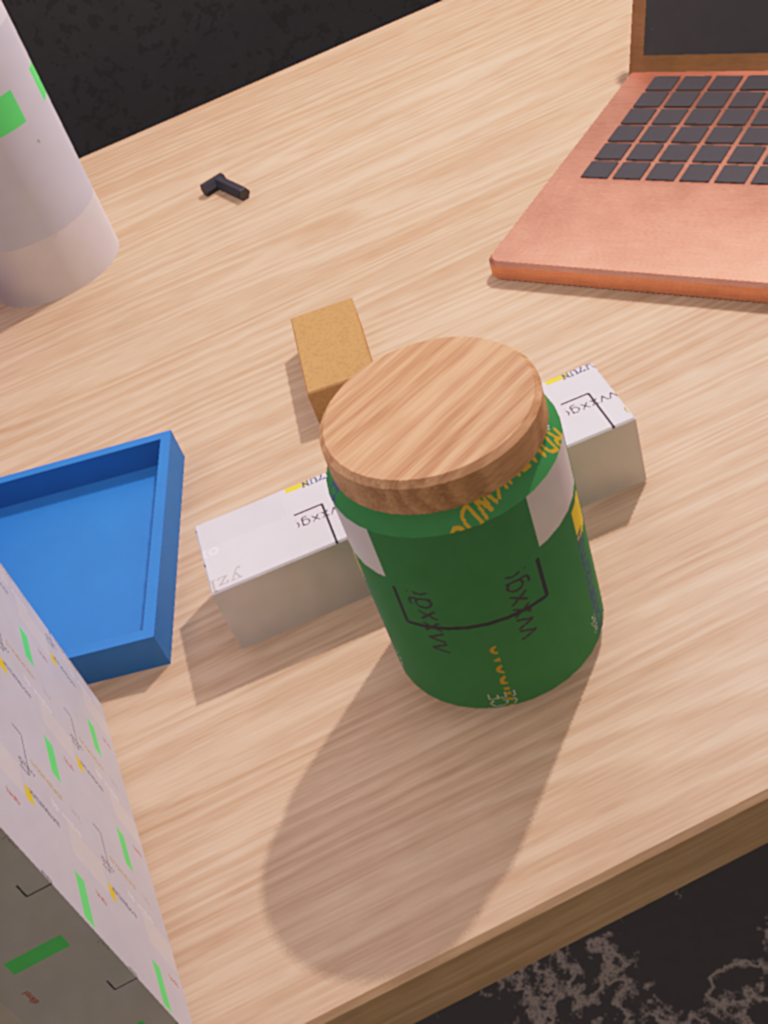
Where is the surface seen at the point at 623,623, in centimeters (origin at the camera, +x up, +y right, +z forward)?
(-4.2, 9.0, 45.5)

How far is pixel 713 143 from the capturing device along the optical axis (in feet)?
2.153

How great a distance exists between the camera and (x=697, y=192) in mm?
627

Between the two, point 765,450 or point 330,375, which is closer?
point 765,450

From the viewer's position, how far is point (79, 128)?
3.361 feet

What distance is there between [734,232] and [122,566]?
13.23 inches

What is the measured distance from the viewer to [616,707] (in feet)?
1.406

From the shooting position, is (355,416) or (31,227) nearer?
(355,416)

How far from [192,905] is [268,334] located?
340 mm

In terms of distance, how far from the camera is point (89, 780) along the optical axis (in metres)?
0.411

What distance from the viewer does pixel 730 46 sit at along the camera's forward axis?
0.704m

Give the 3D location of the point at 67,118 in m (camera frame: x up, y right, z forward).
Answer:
(0.331, -0.266, 1.016)

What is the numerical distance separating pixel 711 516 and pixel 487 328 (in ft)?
0.592

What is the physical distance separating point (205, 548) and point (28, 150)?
33.8 cm

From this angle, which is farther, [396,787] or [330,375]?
[330,375]

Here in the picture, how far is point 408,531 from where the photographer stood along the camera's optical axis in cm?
37.9

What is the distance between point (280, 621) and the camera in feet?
1.624

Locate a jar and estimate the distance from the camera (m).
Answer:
[465,519], 0.375 m
